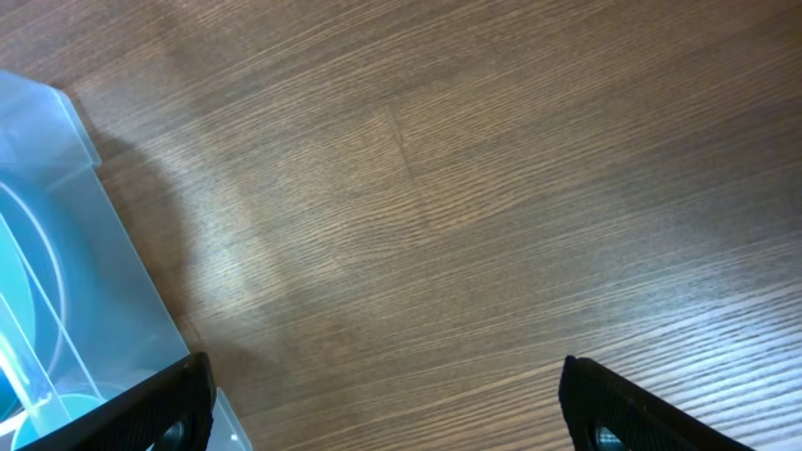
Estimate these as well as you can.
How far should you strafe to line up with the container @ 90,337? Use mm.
I'd say 197 mm left.
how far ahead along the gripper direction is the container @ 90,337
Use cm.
It's 13.1 cm.
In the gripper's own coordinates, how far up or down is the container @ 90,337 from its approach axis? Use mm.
The gripper should go 102 mm down.
